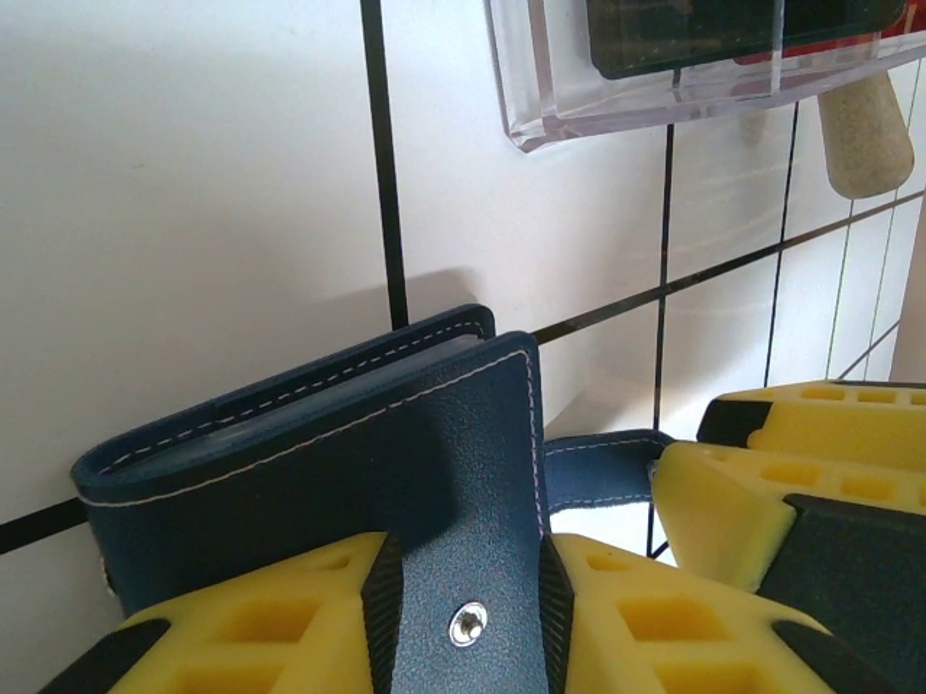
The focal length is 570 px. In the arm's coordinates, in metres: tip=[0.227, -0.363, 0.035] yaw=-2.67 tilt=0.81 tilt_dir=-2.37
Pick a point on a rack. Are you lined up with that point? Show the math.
Rack: at (579, 116)
Spot straight below the gripper: (437, 540)
Error right in the picture ≈ 0.052 m
Error up in the picture ≈ 0.075 m
Picture right, in the arm's axes = (cos(yaw), sin(yaw)) = (cos(-2.67), sin(-2.67)) = (-0.891, -0.454)
Picture up, in the arm's axes = (-sin(yaw), cos(yaw)) = (0.454, -0.891)
Move = error right × picture right + error up × picture up = 0.052 × (-0.891, -0.454) + 0.075 × (0.454, -0.891) = (-0.012, -0.090) m
New position = tip + move = (0.227, -0.363) + (-0.012, -0.090) = (0.215, -0.453) m
Length of the move = √((-0.012)² + (-0.090)²) = 0.091 m
Lined up (within 0.02 m)? 0.091 ≥ 0.02, so no
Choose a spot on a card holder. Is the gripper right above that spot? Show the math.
Card holder: at (319, 477)
Spot straight below the gripper: (437, 540)
Error right in the picture ≈ -0.021 m
Error up in the picture ≈ 0.019 m
Picture right, in the arm's axes = (cos(yaw), sin(yaw)) = (cos(-2.67), sin(-2.67)) = (-0.891, -0.454)
Picture up, in the arm's axes = (-sin(yaw), cos(yaw)) = (0.454, -0.891)
Move = error right × picture right + error up × picture up = -0.021 × (-0.891, -0.454) + 0.019 × (0.454, -0.891) = (0.027, -0.007) m
New position = tip + move = (0.227, -0.363) + (0.027, -0.007) = (0.254, -0.370) m
Length of the move = √(0.027² + (-0.007)²) = 0.028 m
Lined up (within 0.02 m)? 0.028 ≥ 0.02, so no
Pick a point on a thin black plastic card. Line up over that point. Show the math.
Thin black plastic card: at (695, 36)
Spot straight below the gripper: (437, 540)
Error right in the picture ≈ 0.057 m
Error up in the picture ≈ 0.088 m
Picture right, in the arm's axes = (cos(yaw), sin(yaw)) = (cos(-2.67), sin(-2.67)) = (-0.891, -0.454)
Picture up, in the arm's axes = (-sin(yaw), cos(yaw)) = (0.454, -0.891)
Move = error right × picture right + error up × picture up = 0.057 × (-0.891, -0.454) + 0.088 × (0.454, -0.891) = (-0.011, -0.104) m
New position = tip + move = (0.227, -0.363) + (-0.011, -0.104) = (0.216, -0.467) m
Length of the move = √((-0.011)² + (-0.104)²) = 0.105 m
Lined up to begin with (within 0.02 m)? 0.105 ≥ 0.02, so no
